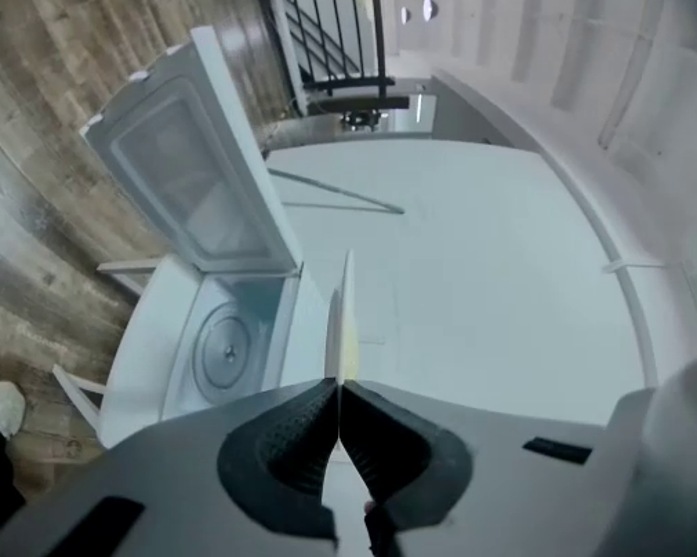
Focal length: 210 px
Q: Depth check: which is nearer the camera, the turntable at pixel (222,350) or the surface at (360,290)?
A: The turntable at pixel (222,350).
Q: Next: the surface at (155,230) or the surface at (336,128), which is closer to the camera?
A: The surface at (155,230).
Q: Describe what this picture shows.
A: A gripper with dark fingertips holds a thin, pale object upright over a white surface, beside an open white microwave, with a wood-look floor and dark railings beyond.
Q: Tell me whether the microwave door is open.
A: Yes, the microwave door is open.
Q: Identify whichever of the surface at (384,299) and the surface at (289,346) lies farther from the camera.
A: The surface at (384,299).
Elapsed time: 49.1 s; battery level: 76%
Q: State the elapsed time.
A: The elapsed time is 49.1 s.
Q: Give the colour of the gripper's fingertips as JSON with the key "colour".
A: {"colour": "black"}
